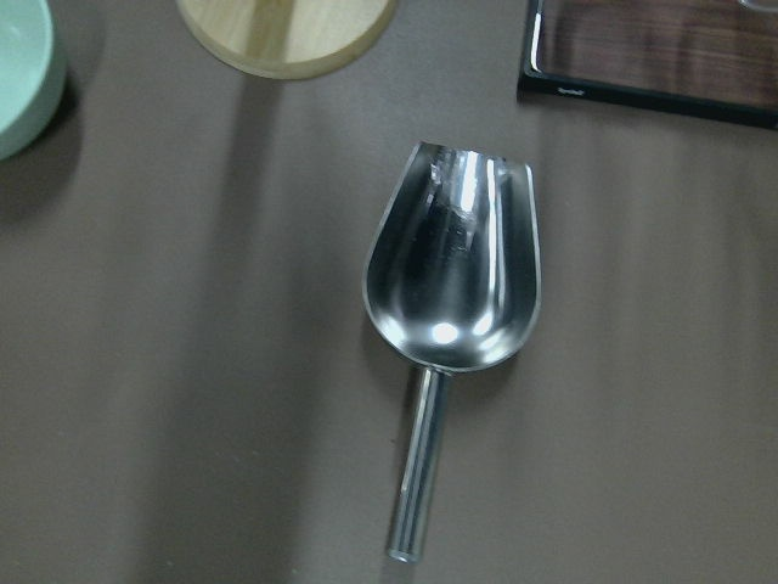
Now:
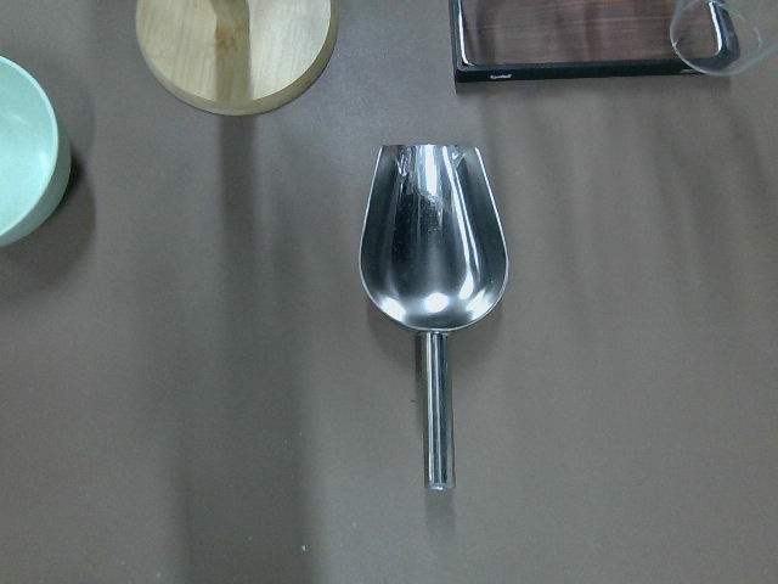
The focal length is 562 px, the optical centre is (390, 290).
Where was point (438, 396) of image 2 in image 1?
[424, 447]
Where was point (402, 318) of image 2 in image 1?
[401, 344]
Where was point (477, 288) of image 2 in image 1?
[495, 326]
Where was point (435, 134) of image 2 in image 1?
[483, 142]
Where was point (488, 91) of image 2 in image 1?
[552, 105]
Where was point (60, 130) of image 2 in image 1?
[54, 50]
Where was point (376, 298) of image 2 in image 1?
[375, 316]
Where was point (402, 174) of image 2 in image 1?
[436, 181]
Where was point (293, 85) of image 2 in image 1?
[334, 56]
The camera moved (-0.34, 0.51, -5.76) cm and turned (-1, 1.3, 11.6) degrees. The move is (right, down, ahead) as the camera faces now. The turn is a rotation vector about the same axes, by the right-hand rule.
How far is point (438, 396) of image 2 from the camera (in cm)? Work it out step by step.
In image 1: (424, 447)
Lens distortion: small
With the camera's turn undone = (424, 447) rotated by (1, -1.3, -11.6) degrees = (441, 428)
Disparity in y = 428 - 396 = 32 px
Pixels from centre = 428 - 290 = 138 px
Depth = (focal length * move down - pixels from centre * move ahead) / disparity = (562 * 0.51 - 138 * (-5.76)) / 32 = (286.62 - (-794.88)) / 32 = 1081.5 / 32 = 33.8 cm
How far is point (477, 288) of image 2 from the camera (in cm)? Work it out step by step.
In image 1: (495, 326)
Lens distortion: small
With the camera's turn undone = (495, 326) rotated by (1, -1.3, -11.6) degrees = (486, 296)
Disparity in x = 486 - 477 = 9 px, too small to triangulate
Depth: about 36.5 cm
